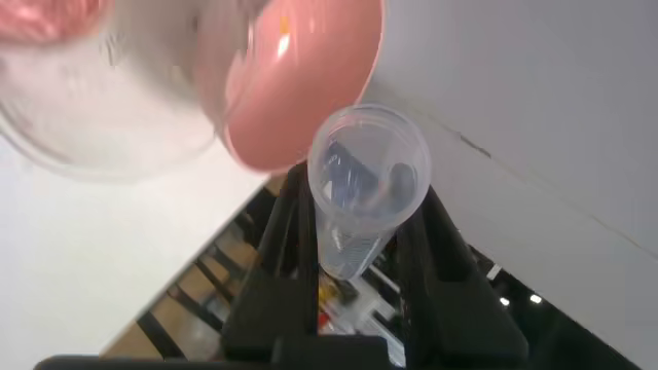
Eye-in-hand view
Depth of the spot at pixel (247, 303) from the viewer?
approx. 7.6 centimeters
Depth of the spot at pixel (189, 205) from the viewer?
approx. 32.6 centimeters
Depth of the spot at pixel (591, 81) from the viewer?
approx. 23.7 centimeters
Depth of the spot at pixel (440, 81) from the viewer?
approx. 35.4 centimeters
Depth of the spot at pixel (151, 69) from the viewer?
approx. 21.2 centimeters
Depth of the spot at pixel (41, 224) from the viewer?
approx. 21.9 centimeters
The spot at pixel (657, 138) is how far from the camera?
approx. 23.6 centimeters
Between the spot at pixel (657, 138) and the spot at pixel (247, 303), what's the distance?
approx. 30.7 centimeters
